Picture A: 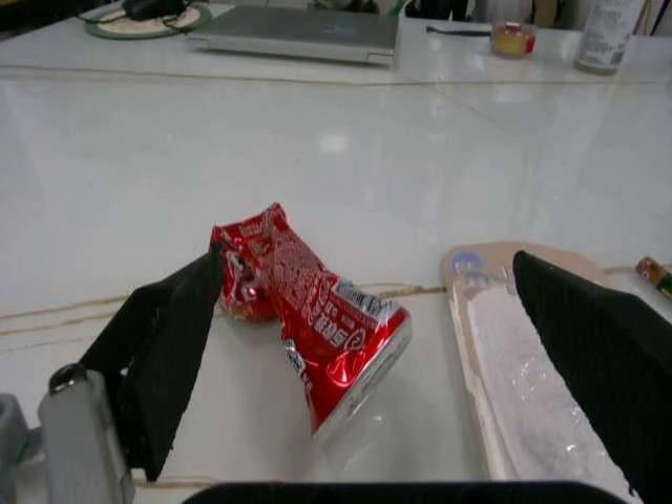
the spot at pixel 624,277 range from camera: 8.3 inches
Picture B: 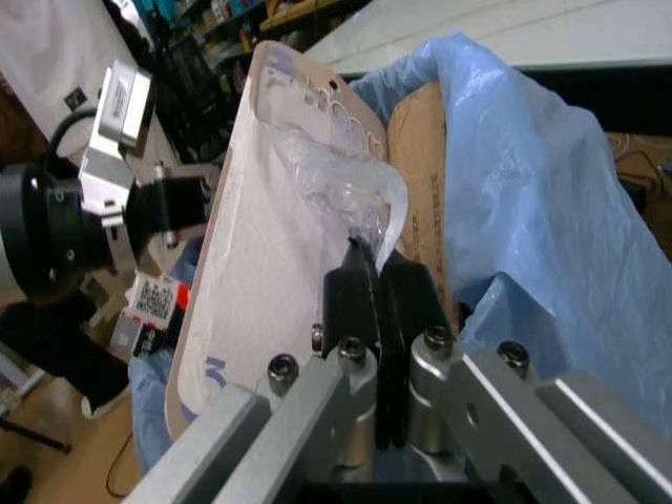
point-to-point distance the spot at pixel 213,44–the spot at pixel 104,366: 110.4 inches
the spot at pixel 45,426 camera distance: 68.3 inches
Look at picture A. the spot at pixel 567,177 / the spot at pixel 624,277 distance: 3.7 inches
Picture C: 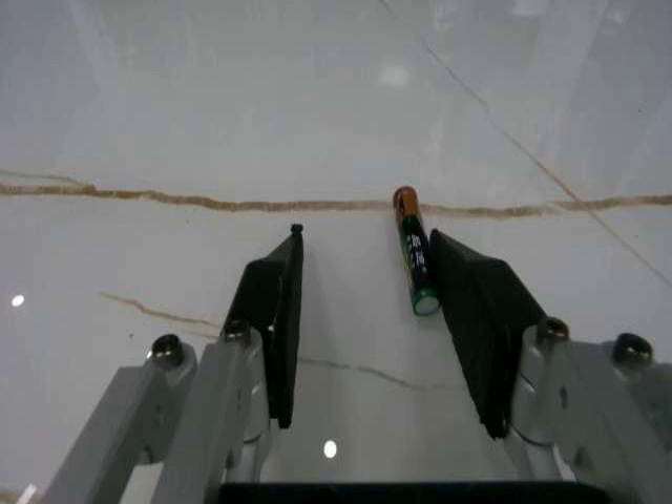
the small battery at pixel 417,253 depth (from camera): 4.7 inches
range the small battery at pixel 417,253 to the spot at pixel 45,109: 8.7 inches
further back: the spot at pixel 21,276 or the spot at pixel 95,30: The spot at pixel 95,30
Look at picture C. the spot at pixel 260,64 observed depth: 8.5 inches
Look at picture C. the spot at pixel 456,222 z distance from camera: 5.3 inches
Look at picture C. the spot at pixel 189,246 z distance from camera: 5.3 inches
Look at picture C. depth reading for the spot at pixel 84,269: 5.1 inches
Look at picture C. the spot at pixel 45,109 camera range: 7.8 inches
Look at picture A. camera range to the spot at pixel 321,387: 4.9 inches
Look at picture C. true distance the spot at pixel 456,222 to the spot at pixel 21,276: 6.7 inches
